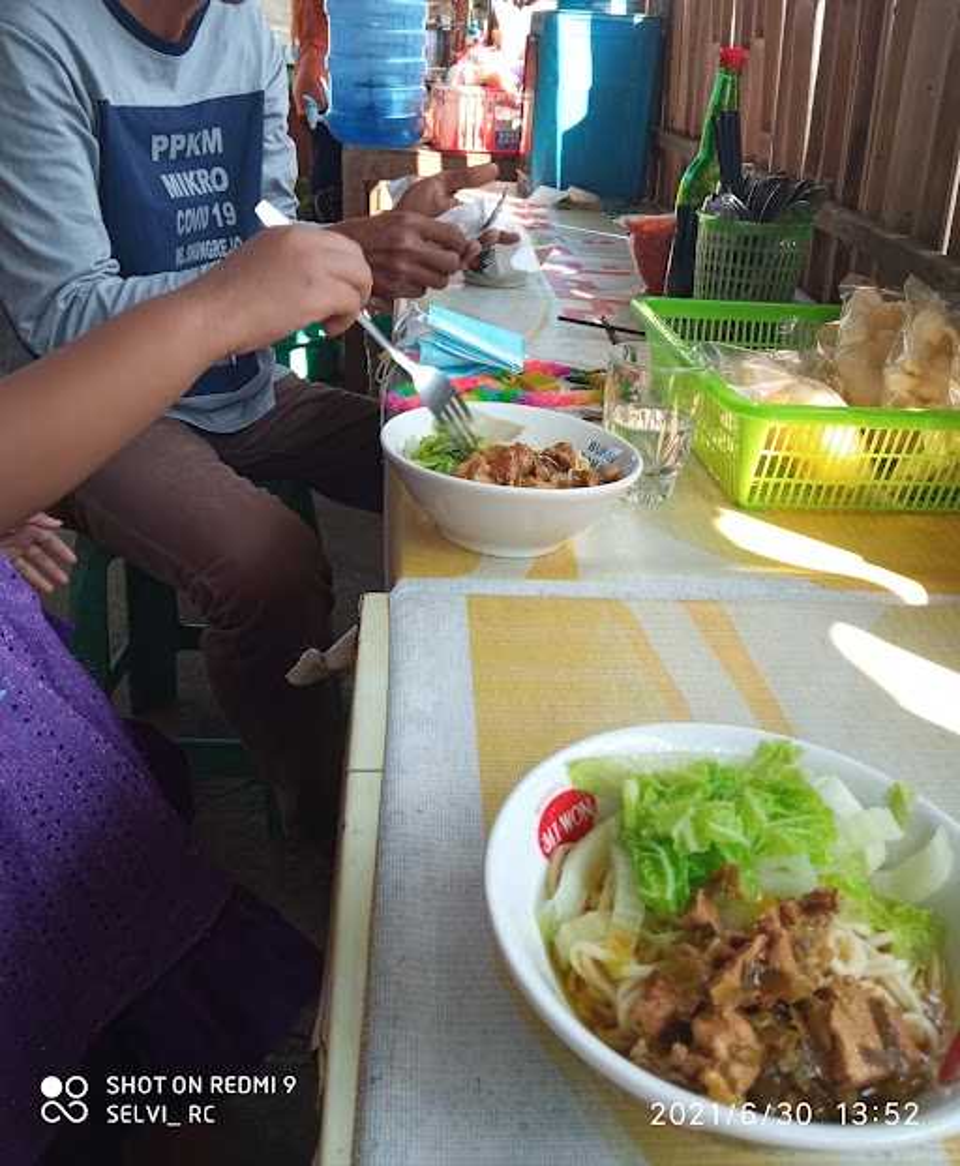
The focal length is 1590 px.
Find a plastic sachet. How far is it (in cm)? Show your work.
Location: (773, 375)
Endpoints: (698, 355), (842, 398)
Size in pixels = √((842 − 698)² + (398 − 355)²) = 150 px
Real size ≈ 10.8 cm
Distance = focal length × real size / size in pixels = 1590 × 10.8 / 150 = 114.5 cm
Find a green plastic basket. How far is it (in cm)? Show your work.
Location: (750, 259)
Endpoints: (696, 265), (809, 255)
Size in pixels = √((809 − 696)² + (265 − 255)²) = 113 px
Real size ≈ 9.9 cm
Distance = focal length × real size / size in pixels = 1590 × 9.9 / 113 = 139.3 cm
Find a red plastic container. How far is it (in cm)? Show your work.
Location: (653, 248)
Endpoints: (653, 214), (653, 295)
Size in pixels = 295 − 214 = 81 px
Real size ≈ 8.2 cm
Distance = focal length × real size / size in pixels = 1590 × 8.2 / 81 = 161.0 cm
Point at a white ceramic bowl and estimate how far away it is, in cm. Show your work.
Location: (509, 503)
Endpoints: (402, 478), (629, 488)
Size in pixels = √((629 − 402)² + (488 − 478)²) = 227 px
Real size ≈ 14.3 cm
Distance = focal length × real size / size in pixels = 1590 × 14.3 / 227 = 100.2 cm
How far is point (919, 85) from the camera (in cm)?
142.9
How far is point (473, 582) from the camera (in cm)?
99.0
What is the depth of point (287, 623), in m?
1.318
